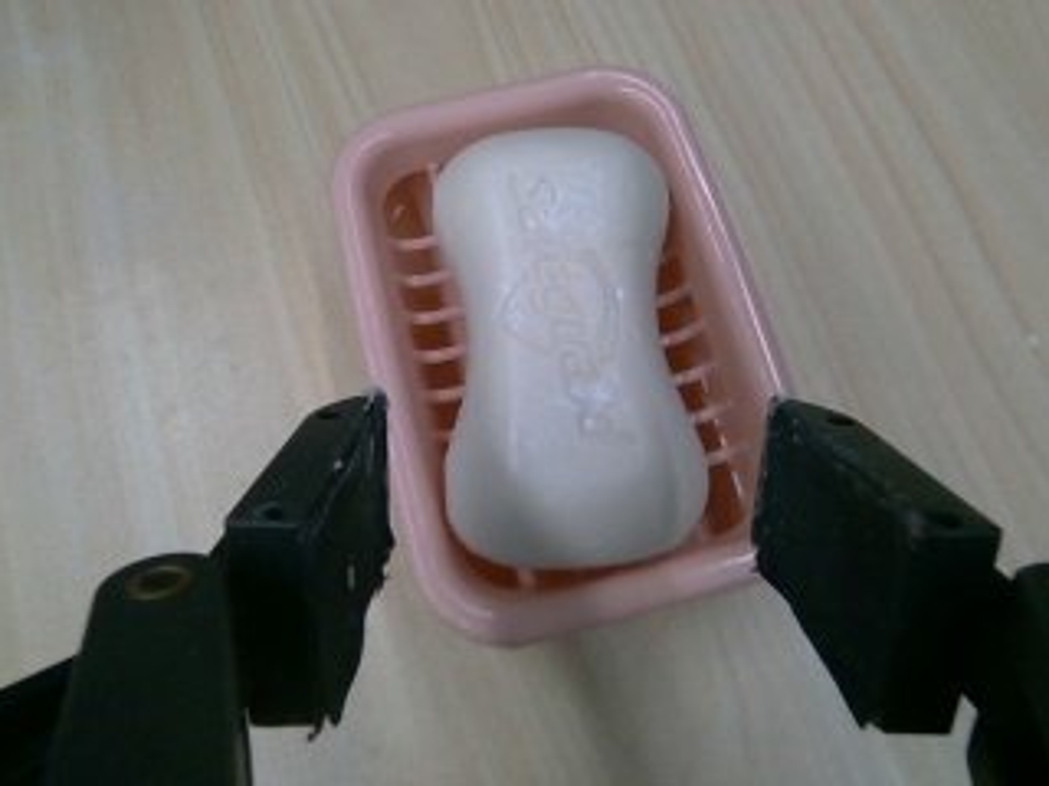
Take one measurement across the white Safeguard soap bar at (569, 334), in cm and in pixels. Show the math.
Physical size ≈ 9.0 cm
Opposite edges: (560, 128), (580, 563)
Size in pixels = sqrt((580 - 560)^2 + (563 - 128)^2) = 435 px
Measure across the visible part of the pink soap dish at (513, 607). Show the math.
Physical size ≈ 12.0 cm
Opposite edges: (509, 86), (626, 614)
Size in pixels = sqrt((626 - 509)^2 + (614 - 86)^2) = 541 px
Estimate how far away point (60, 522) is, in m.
0.174
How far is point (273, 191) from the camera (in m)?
0.198
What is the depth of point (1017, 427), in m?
0.179
